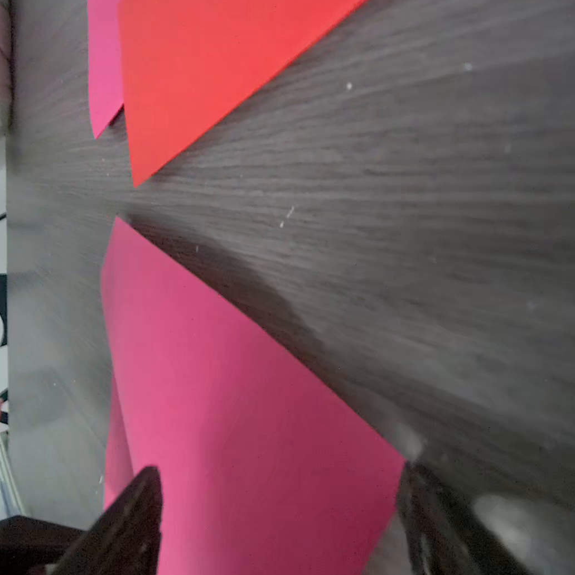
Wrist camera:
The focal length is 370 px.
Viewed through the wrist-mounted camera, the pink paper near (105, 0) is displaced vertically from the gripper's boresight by 12.3 cm up.
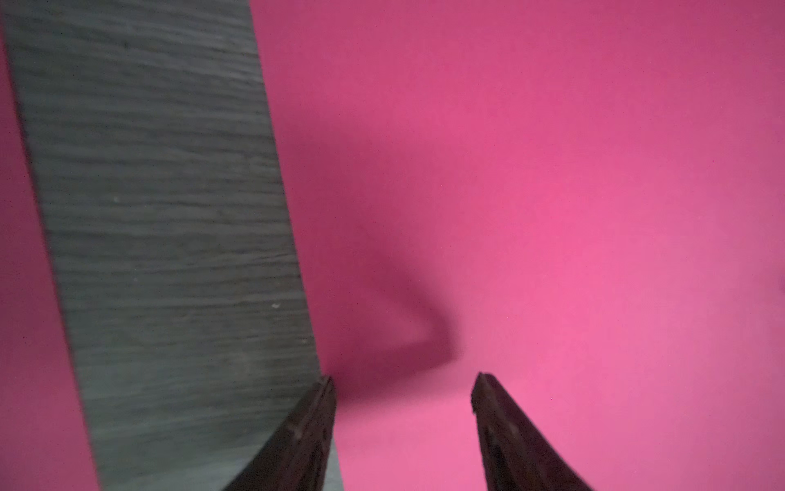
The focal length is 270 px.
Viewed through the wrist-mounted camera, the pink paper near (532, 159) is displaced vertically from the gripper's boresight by 6.6 cm up.
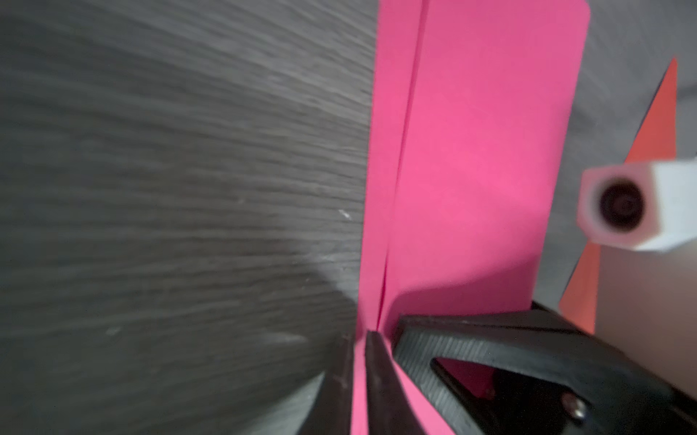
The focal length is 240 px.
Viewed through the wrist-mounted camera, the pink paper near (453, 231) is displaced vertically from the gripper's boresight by 3.4 cm up.
